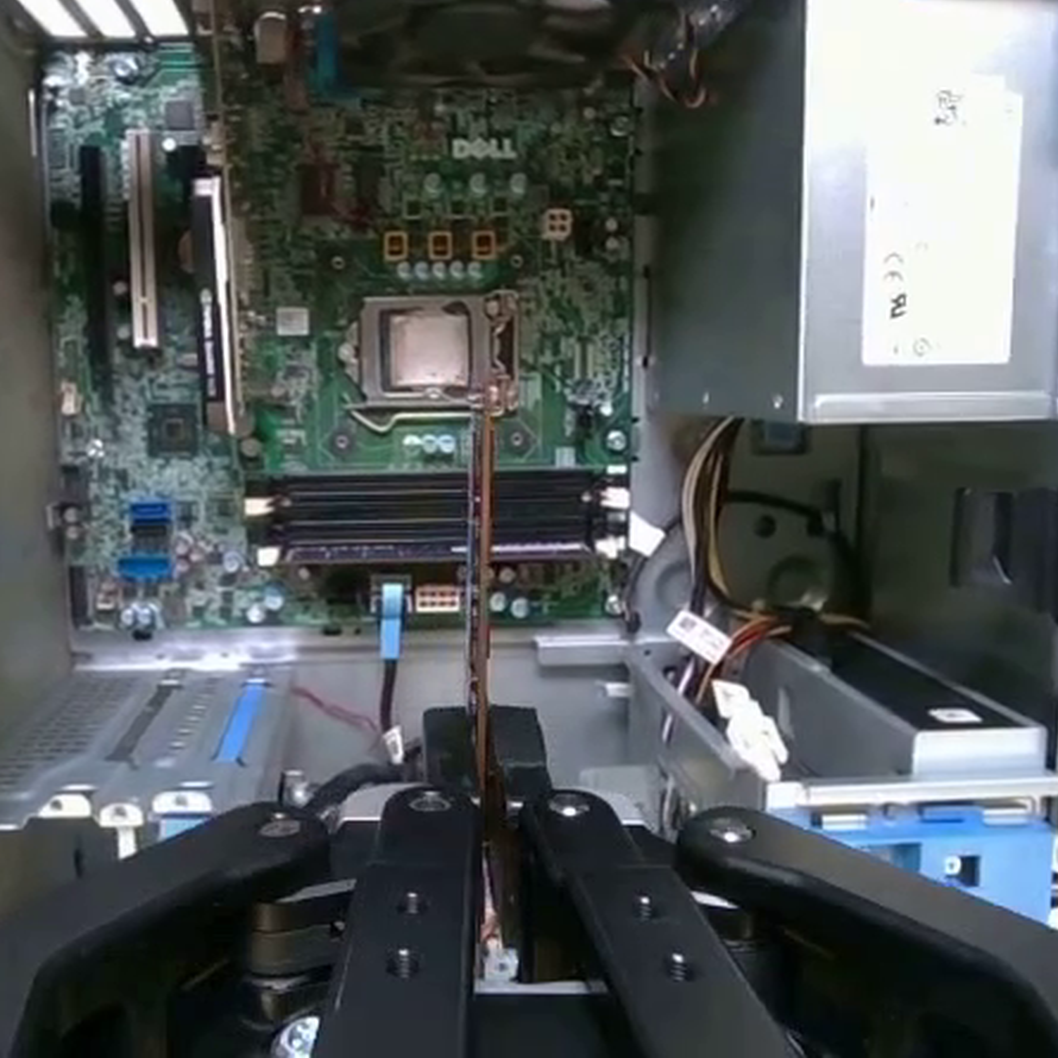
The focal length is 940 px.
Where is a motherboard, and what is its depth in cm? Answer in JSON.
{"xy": [412, 243], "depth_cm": 39.5}
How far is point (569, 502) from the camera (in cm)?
40.3
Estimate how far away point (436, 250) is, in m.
0.39
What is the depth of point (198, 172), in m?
0.38
